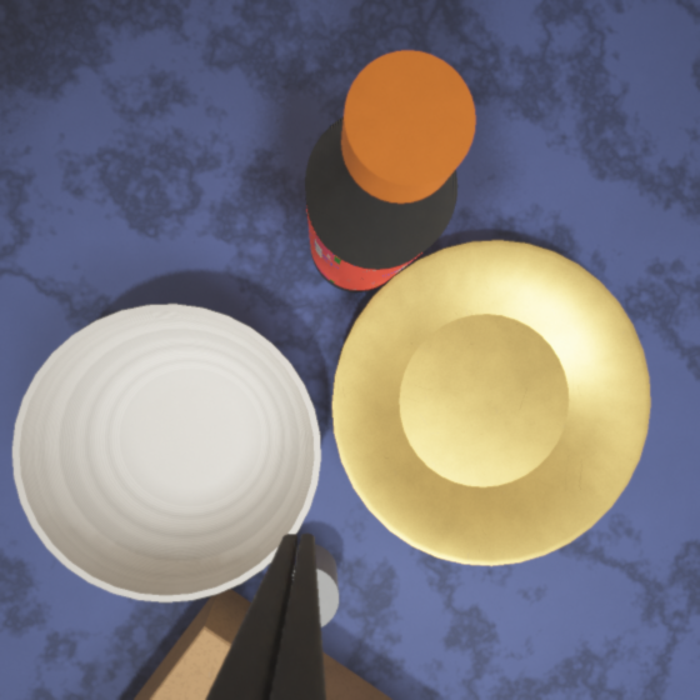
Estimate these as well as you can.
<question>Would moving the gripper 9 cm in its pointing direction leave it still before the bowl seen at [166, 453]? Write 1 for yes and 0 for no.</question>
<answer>1</answer>
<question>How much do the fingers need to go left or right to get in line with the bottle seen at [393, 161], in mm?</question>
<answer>It's 23 mm to the right.</answer>
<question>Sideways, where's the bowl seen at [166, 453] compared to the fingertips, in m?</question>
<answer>0.082 m to the left, approximately.</answer>
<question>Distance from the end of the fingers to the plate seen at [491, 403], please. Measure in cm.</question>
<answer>16.3 cm in a straight line.</answer>
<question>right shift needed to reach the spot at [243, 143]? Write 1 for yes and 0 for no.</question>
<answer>0</answer>
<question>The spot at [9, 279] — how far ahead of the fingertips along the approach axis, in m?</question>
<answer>Approximately 0.127 m.</answer>
